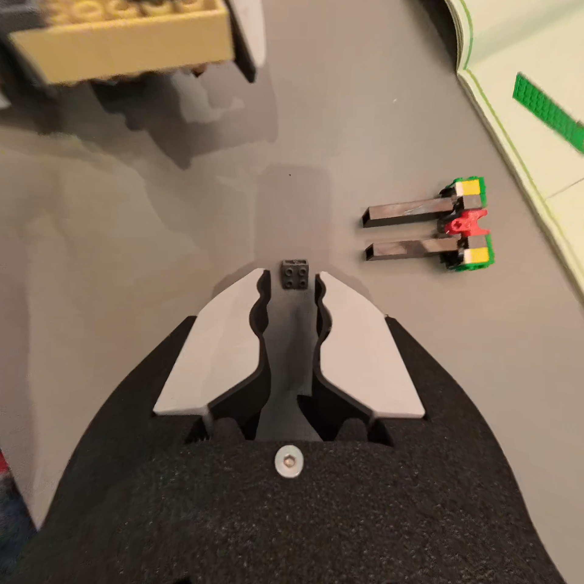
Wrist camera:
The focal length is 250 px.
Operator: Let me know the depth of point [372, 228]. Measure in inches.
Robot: 6.3 inches
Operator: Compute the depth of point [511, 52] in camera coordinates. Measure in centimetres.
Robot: 16.5 centimetres
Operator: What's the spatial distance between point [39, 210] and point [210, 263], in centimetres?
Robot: 11.1 centimetres
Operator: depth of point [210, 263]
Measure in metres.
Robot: 0.156 metres
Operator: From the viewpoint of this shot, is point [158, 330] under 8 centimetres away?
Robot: no
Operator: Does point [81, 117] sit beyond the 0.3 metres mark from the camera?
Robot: no
